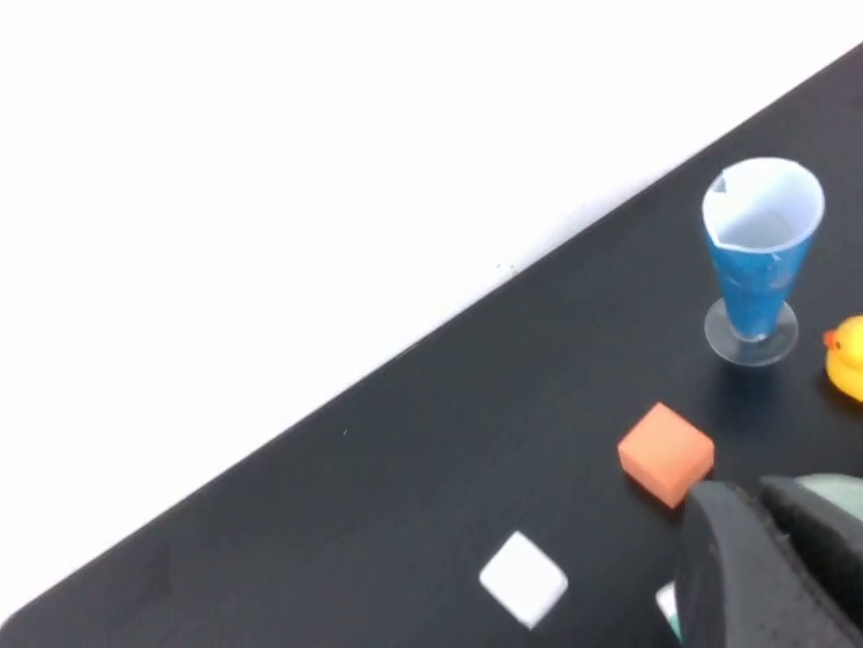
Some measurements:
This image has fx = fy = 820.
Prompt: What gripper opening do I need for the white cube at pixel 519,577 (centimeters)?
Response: roughly 4.0 centimetres

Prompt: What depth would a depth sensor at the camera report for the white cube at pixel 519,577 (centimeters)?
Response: roughly 45.4 centimetres

